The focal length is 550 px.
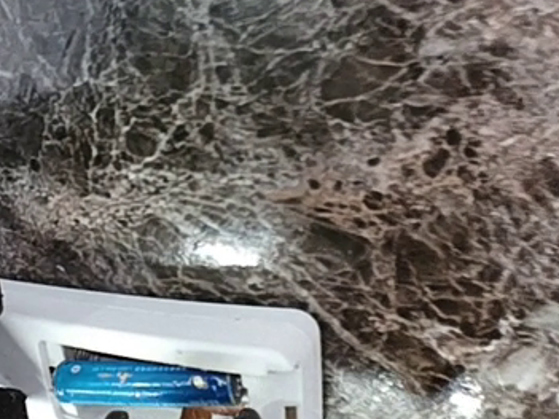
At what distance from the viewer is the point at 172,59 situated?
109 mm

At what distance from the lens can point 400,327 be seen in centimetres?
10.9

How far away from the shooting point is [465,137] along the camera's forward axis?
0.315 ft

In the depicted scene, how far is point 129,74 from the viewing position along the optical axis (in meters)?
0.112

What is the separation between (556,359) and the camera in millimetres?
101

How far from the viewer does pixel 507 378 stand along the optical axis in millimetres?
105

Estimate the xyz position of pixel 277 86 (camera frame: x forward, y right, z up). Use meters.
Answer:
(0.104, 0.000, 0.024)

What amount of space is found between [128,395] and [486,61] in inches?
3.79

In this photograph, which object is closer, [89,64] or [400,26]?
[400,26]

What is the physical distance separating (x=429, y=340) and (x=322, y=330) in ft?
0.074

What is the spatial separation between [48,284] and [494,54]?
120mm

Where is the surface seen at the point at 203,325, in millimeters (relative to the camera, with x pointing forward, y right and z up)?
(108, -15, -24)

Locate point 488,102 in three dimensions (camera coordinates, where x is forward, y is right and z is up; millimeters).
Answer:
(93, 38, 18)

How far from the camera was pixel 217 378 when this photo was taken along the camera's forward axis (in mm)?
103

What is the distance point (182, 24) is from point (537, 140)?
0.073 m

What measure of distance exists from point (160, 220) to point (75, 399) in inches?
1.78

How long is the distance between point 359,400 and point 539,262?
0.049m

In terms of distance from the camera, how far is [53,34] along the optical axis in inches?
4.56

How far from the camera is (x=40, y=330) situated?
4.48 inches
